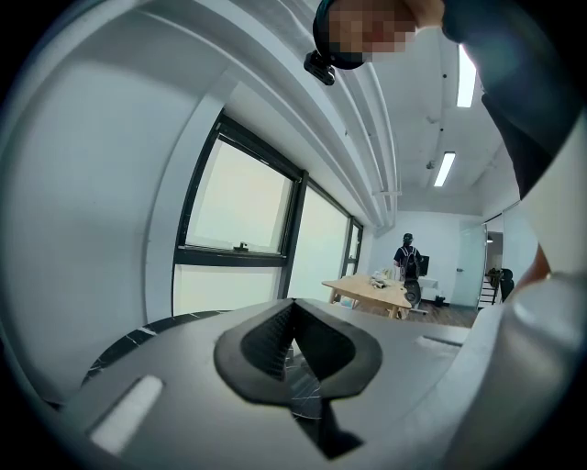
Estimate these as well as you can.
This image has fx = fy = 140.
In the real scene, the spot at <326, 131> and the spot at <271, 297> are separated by 158 cm, point to point.
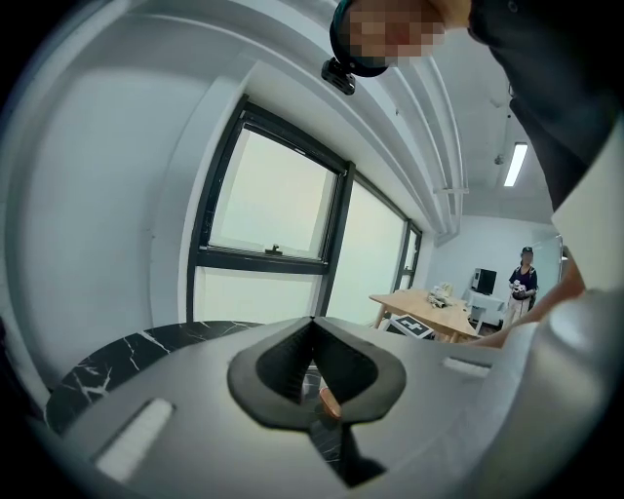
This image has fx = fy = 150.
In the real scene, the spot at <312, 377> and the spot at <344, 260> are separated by 108 cm, point to point.
